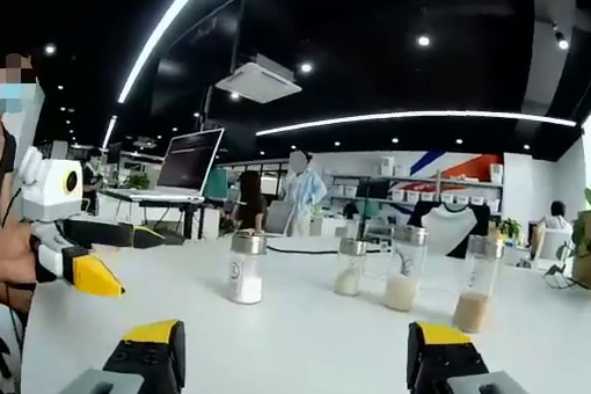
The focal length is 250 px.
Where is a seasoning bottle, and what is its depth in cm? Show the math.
Position in the image: (248, 245)
Endpoints: (229, 265), (259, 268)
Size in the image = √((259 - 229)² + (268 - 265)²) = 30 px
Physical size ≈ 3.7 cm
Depth = focal length · physical size / size in the image = 250 · 3.7 / 30 = 30.8 cm
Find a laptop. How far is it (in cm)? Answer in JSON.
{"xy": [189, 158], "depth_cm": 80.3}
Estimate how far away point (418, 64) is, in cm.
250.2
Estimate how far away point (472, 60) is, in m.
1.979
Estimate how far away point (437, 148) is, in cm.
465.7
